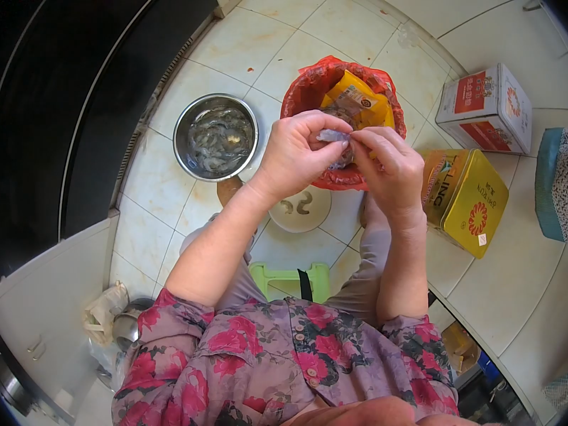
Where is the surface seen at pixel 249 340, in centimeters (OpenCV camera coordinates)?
(-4.4, 15.7, 23.5)

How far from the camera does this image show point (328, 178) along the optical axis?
1.448 feet

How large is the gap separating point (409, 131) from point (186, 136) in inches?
31.54

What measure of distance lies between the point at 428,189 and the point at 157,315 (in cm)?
65.8

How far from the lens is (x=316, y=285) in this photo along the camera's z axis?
2.309 ft

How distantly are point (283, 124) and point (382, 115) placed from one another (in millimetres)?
331

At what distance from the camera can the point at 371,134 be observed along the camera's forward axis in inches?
8.36

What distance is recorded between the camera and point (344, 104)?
519 millimetres

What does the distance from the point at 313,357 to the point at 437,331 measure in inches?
7.79

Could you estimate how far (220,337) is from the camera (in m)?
0.22

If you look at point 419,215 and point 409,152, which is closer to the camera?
point 409,152

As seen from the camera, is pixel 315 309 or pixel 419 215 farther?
pixel 315 309

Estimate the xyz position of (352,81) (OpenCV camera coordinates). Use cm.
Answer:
(14.0, -27.5, 37.8)

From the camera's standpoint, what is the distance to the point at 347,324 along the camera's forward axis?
28.1 centimetres

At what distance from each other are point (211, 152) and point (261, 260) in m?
0.43

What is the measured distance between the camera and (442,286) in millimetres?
555

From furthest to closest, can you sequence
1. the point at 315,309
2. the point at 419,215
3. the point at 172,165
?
1. the point at 172,165
2. the point at 315,309
3. the point at 419,215

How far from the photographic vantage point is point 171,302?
9.74 inches

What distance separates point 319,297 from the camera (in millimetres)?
673

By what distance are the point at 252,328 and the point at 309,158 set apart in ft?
0.75

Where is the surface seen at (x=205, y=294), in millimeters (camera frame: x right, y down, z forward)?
(-106, 109, 268)

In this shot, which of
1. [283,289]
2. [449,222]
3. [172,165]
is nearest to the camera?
[449,222]

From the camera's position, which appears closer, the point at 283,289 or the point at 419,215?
the point at 419,215
